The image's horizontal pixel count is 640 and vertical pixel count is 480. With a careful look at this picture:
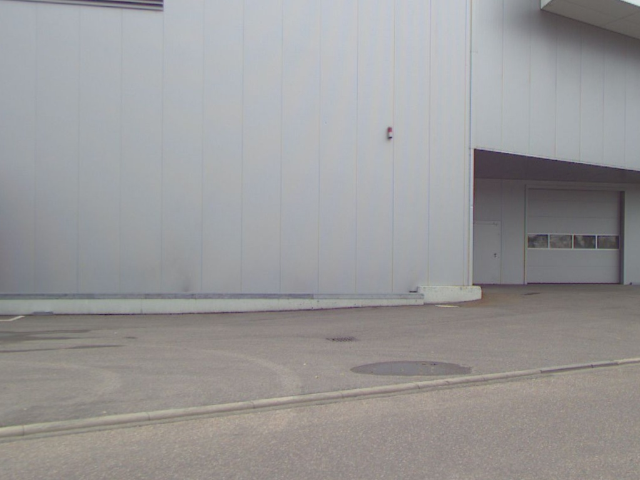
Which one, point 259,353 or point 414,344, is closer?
point 259,353

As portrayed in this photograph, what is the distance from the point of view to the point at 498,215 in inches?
903

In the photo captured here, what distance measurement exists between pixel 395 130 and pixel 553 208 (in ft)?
32.8

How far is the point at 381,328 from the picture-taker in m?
11.3

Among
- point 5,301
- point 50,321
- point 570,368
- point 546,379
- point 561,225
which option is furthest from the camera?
point 561,225

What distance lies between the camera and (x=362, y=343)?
372 inches

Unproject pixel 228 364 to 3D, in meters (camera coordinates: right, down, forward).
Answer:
(-1.13, 1.49, 7.69)

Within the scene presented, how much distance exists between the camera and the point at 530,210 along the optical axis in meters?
23.4

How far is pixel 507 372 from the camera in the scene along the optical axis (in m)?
7.56

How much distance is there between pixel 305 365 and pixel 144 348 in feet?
9.04

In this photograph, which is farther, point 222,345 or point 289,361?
point 222,345

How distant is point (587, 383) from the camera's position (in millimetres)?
7004

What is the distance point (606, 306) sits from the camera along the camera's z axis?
551 inches

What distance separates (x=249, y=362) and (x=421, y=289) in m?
9.31

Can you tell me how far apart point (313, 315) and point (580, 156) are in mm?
10808

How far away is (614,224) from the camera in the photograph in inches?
934

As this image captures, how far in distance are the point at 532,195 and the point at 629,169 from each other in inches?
160

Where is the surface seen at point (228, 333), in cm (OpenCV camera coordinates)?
(-157, 156, 1062)

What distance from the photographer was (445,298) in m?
16.3

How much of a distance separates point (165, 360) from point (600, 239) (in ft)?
73.7

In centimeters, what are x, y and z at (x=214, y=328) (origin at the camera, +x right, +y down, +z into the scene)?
(-197, 159, 1156)

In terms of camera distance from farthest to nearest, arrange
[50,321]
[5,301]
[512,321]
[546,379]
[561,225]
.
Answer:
[561,225] > [5,301] > [50,321] > [512,321] > [546,379]

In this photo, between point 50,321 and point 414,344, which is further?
point 50,321
